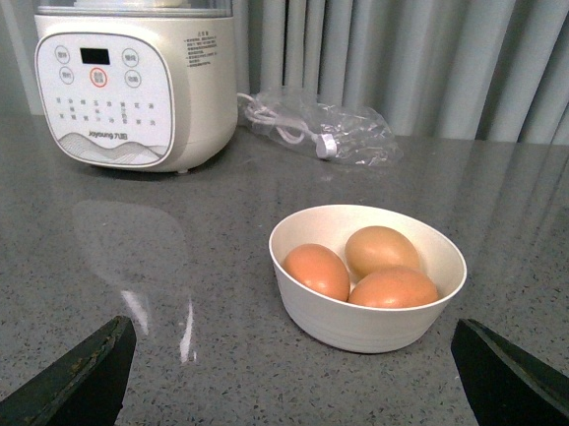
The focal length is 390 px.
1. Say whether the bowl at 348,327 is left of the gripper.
no
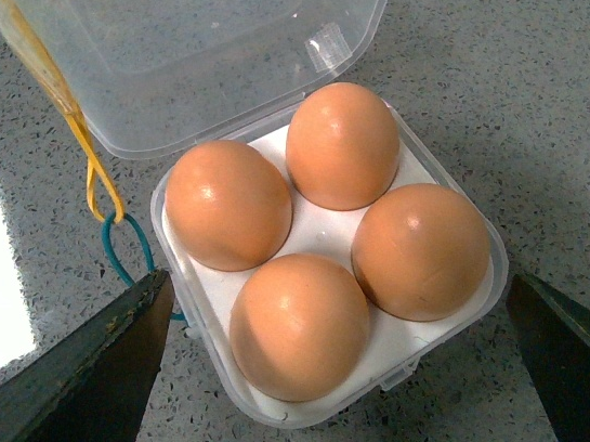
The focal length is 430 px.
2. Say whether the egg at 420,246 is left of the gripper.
no
